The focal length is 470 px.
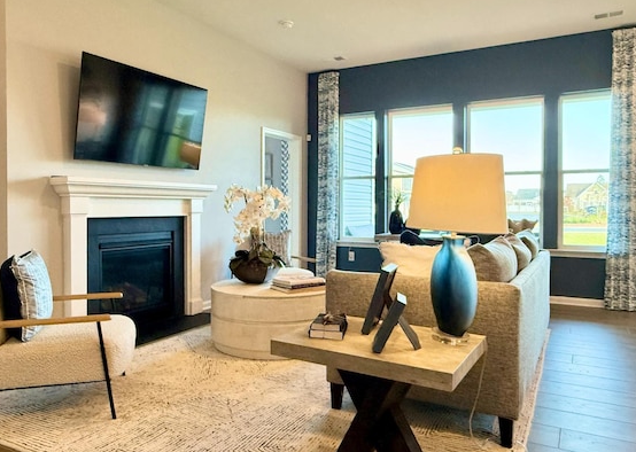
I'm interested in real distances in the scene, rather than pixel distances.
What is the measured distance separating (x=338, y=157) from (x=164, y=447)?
510 centimetres

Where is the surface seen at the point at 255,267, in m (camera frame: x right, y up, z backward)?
(-0.48, -0.32, -3.62)

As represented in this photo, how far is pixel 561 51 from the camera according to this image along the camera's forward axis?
539cm

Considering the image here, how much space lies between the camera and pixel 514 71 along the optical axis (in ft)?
18.5

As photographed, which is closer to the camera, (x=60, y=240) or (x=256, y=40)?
(x=60, y=240)

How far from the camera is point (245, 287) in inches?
139

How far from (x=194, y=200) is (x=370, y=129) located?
294cm

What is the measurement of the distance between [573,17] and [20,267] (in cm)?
528

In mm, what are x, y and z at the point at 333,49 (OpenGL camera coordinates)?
(184, 2133, -5766)

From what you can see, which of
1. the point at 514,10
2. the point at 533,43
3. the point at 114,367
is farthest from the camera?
the point at 533,43

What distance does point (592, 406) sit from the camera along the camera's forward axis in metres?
2.57

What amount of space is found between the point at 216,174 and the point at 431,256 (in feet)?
10.5

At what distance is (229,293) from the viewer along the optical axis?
332 centimetres

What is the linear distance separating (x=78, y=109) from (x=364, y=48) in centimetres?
347

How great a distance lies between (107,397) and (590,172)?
5284 mm

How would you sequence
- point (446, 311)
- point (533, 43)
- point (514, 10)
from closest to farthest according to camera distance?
point (446, 311), point (514, 10), point (533, 43)

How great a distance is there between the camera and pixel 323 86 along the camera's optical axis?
262 inches

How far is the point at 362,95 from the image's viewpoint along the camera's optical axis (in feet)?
21.4

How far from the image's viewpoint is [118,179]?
3.92m

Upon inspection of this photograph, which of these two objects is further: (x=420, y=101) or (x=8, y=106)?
(x=420, y=101)

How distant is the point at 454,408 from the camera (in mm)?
2446

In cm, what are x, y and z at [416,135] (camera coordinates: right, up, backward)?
(130, 119, -631)
